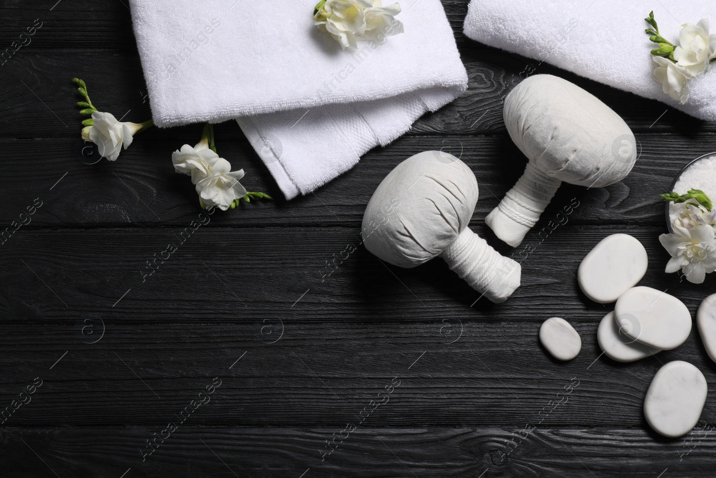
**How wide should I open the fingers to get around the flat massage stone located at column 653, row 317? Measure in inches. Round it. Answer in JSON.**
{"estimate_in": 2}

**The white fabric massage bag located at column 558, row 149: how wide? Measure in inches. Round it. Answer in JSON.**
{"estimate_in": 4}

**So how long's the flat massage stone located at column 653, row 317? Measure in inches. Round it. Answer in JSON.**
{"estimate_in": 3}

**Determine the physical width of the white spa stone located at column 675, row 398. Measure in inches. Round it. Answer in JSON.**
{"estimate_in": 2}

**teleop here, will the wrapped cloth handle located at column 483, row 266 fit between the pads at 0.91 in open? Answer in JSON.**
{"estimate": false}

